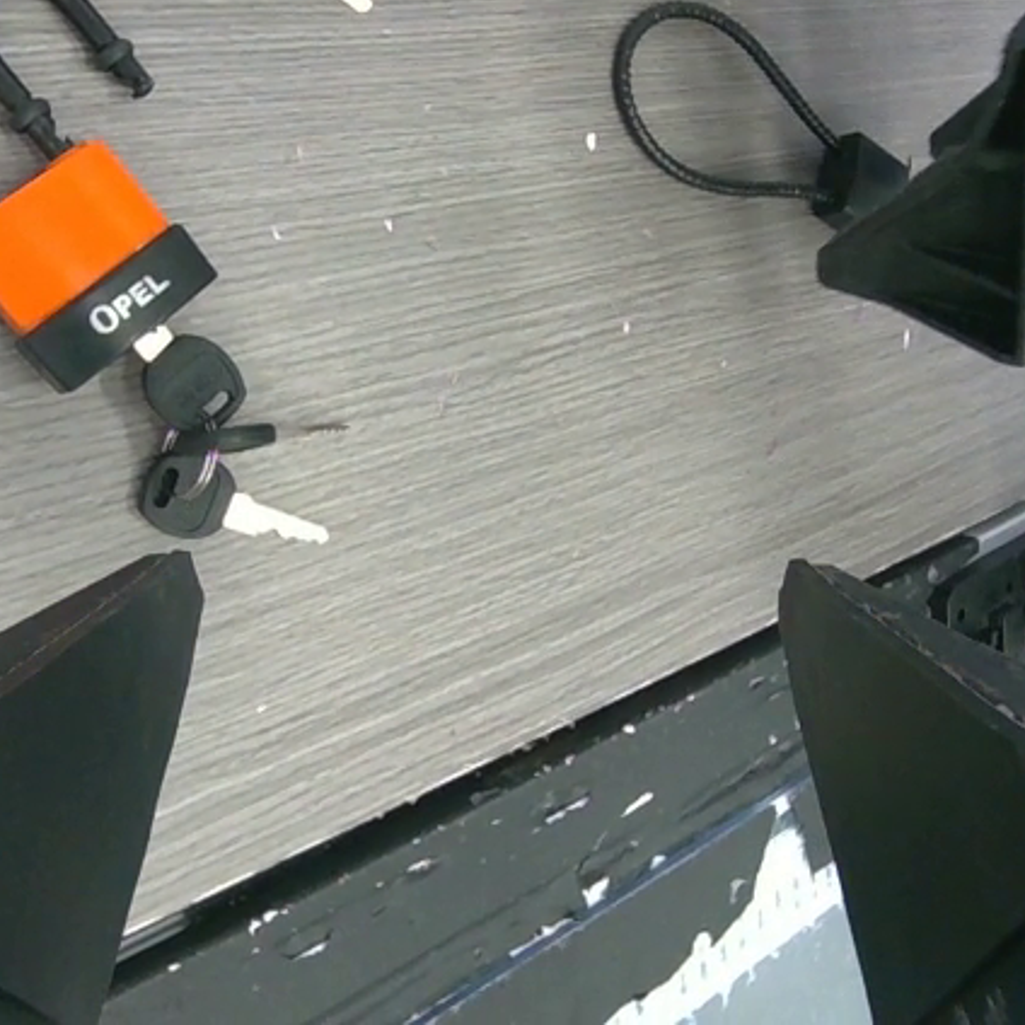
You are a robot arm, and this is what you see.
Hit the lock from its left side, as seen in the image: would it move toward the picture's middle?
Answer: yes
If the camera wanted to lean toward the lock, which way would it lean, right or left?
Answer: left
